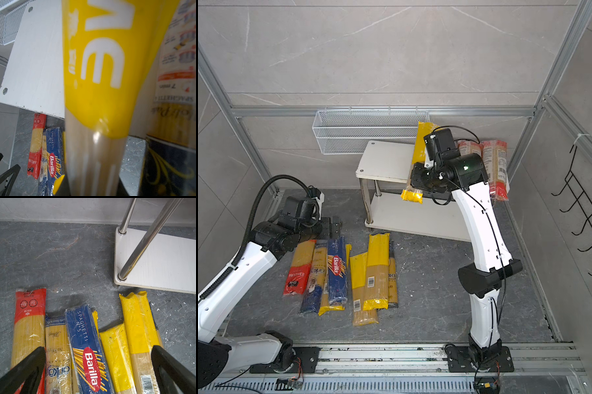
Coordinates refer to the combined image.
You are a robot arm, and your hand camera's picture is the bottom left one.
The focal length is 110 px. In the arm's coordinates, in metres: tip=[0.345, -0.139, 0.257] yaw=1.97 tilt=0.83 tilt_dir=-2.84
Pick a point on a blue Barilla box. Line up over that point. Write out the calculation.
Blue Barilla box: pixel (88, 351)
Going straight down, the gripper lands at: (89, 342)
Offset right in the image: about -0.003 m
Offset up in the image: about -0.016 m
Image right, in the arm's axes = (cos(yaw), sin(yaw)) = (cos(1.97), sin(1.97)) = (-0.389, 0.921)
Image up, in the arm's axes = (-sin(yaw), cos(yaw)) = (-0.921, -0.389)
Move = offset right * image right + offset up * image up = -0.003 * (-0.389, 0.921) + (-0.016) * (-0.921, -0.389) = (0.016, 0.003) m
Goal = tip + move = (0.345, -0.139) + (0.016, 0.003) = (0.361, -0.136) m
Distance to move = sqrt(0.016^2 + 0.003^2) = 0.016 m
Lined up before the move (within 0.02 m)? 0.016 < 0.02, so yes
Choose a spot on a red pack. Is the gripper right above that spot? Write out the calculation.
Red pack: pixel (30, 320)
Going straight down, the gripper lands at: (89, 342)
Offset right in the image: about -0.157 m
Offset up in the image: about 0.051 m
Image right, in the arm's axes = (cos(yaw), sin(yaw)) = (cos(1.97), sin(1.97)) = (-0.389, 0.921)
Image up, in the arm's axes = (-sin(yaw), cos(yaw)) = (-0.921, -0.389)
Move = offset right * image right + offset up * image up = -0.157 * (-0.389, 0.921) + 0.051 * (-0.921, -0.389) = (0.014, -0.164) m
Goal = tip + move = (0.345, -0.139) + (0.014, -0.164) = (0.359, -0.303) m
Distance to move = sqrt(0.014^2 + (-0.164)^2) = 0.165 m
Lined up (within 0.02 m)? 0.165 >= 0.02, so no
